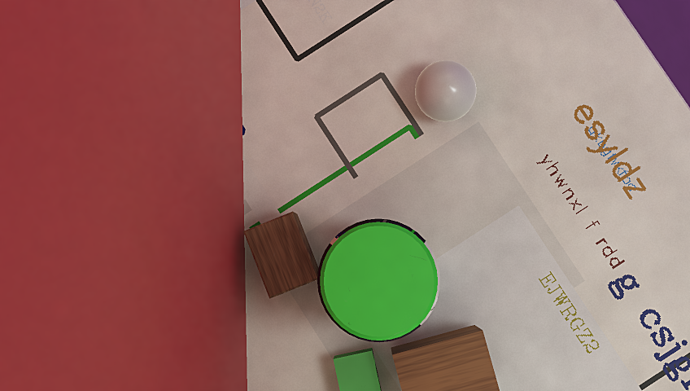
Question: What's the depth to the block near (282,254) (cm)? Roughly is fine.
Answer: It's roughly 55 cm from the lens.

Question: Find the real distance, not the image one, between the ball near (445,90) and the jar near (378,280). Give it in cm. Roughly is fine.
Answer: Close to 16 cm.

Question: How far is the spot at (234,82) from me, looking through this camera (cm)? Roughly is fine.
Answer: Roughly 56 cm.

Question: Compare the depth of the ball near (445,90) and the spot at (363,255). Which is farther?
Answer: The ball near (445,90) is further away.

Question: camera to the spot at (565,264) distance pls
Give it in cm. Roughly is fine.
Answer: Estimated at 57 cm.

Question: How far from the camera would you say the spot at (88,344) is (cm)? Roughly is fine.
Answer: Approximately 26 cm.

Question: Compared with the spot at (307,263), is the jar near (378,280) closer to the camera? (yes/no)
Answer: yes

